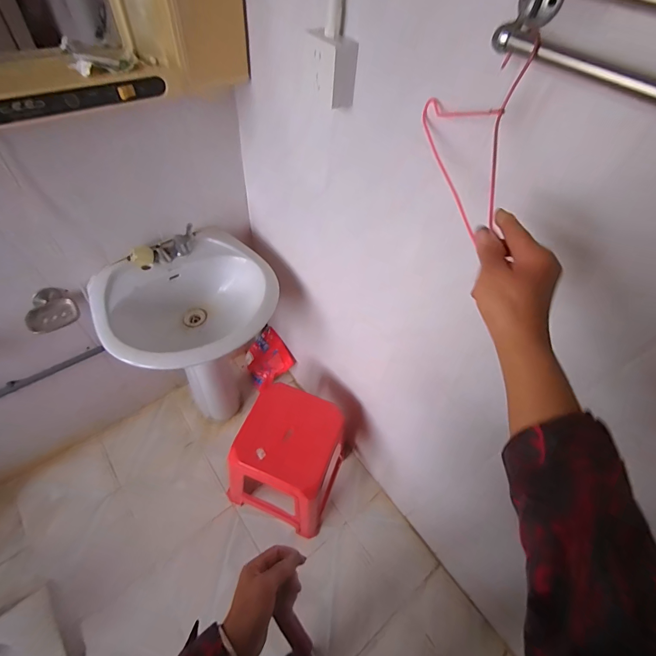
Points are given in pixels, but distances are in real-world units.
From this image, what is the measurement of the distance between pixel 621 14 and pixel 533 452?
403mm

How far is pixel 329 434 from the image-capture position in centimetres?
102.5

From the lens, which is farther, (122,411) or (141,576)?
(122,411)

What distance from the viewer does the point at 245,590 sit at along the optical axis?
433 millimetres

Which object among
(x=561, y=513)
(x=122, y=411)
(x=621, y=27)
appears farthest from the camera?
(x=122, y=411)

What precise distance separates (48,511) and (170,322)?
937mm

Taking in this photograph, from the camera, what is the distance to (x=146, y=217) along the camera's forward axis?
39.48 inches

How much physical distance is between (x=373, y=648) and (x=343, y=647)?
0.310 feet

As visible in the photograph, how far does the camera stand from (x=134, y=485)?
1346 mm

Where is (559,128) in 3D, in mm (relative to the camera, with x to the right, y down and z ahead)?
(264, -228, 397)

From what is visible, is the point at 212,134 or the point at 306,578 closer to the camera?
the point at 212,134

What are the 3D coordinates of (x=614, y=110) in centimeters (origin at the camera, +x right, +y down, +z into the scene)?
(29.8, -22.6, 36.1)

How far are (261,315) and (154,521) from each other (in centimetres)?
95.4

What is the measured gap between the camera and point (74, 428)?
139.9 cm

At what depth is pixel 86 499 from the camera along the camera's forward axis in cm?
132.1

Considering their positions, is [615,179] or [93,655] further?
[93,655]

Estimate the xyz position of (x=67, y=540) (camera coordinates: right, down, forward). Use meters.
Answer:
(-0.933, 0.764, 1.248)

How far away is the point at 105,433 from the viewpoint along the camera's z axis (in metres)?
1.464

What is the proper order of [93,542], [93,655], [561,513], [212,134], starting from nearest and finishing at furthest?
[561,513] < [212,134] < [93,655] < [93,542]

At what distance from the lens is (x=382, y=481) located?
1.390 meters

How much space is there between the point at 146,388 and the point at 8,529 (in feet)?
2.112

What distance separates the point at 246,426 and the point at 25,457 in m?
0.973

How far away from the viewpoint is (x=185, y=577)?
3.989 ft
